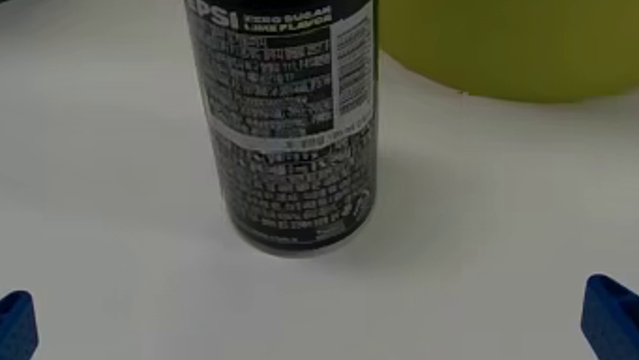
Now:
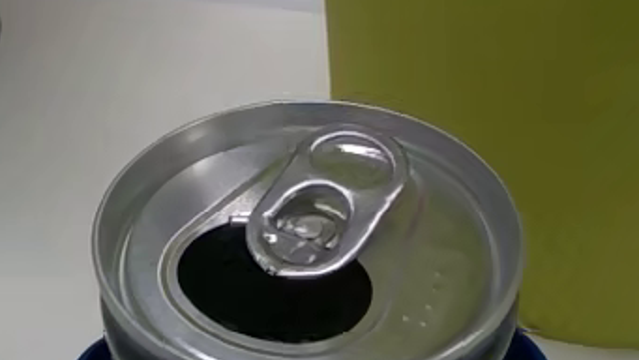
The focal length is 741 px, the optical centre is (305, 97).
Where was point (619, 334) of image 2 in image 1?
[530, 90]
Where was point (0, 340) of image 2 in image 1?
[116, 95]
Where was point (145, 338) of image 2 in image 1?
out of view
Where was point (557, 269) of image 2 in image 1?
[479, 37]
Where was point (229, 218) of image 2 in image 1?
out of view
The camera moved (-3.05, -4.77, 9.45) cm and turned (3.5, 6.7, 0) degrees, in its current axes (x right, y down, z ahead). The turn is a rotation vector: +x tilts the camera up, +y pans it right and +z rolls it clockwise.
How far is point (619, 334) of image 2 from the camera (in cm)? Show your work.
In image 1: (530, 90)
Lens distortion: small
Without the rotation = (530, 90) rotated by (-3.5, -6.7, 0) degrees = (438, 135)
Parallax in y = 135 - 334 = -199 px
Pixels from centre = 135 - 97 = 38 px
Depth = (focal length * move down - pixels from centre * move ahead) / parallax = (741 * (-4.77) - 38 * 9.45) / (-199) = (-3534.57 - 359.1) / (-199) = -3893.67 / (-199) = 19.6 cm
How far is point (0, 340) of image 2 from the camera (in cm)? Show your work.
In image 1: (116, 95)
Lens distortion: small
Without the rotation = (116, 95) rotated by (-3.5, -6.7, 0) degrees = (20, 141)
Parallax in y = 141 - 340 = -199 px
Pixels from centre = 141 - 97 = 44 px
Depth = (focal length * move down - pixels from centre * move ahead) / parallax = (741 * (-4.77) - 44 * 9.45) / (-199) = (-3534.57 - 415.8) / (-199) = -3950.37 / (-199) = 19.9 cm
